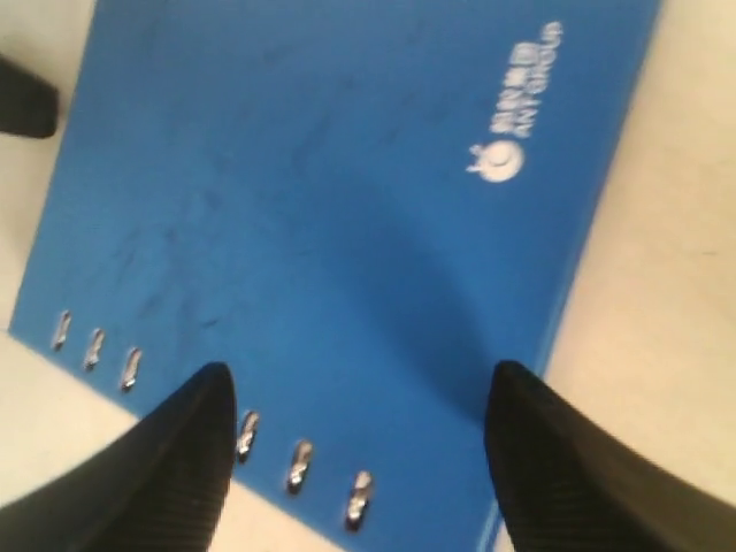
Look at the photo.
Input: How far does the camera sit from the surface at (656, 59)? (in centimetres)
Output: 12.9 cm
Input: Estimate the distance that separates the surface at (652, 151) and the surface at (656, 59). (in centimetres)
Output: 2.1 cm
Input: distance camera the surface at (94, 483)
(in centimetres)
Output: 7.4 cm
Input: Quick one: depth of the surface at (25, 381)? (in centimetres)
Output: 25.0 cm
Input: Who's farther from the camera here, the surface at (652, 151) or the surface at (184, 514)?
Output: The surface at (652, 151)
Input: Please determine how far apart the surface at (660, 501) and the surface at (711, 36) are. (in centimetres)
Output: 10.1 cm
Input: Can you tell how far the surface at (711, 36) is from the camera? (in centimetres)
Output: 12.3 cm
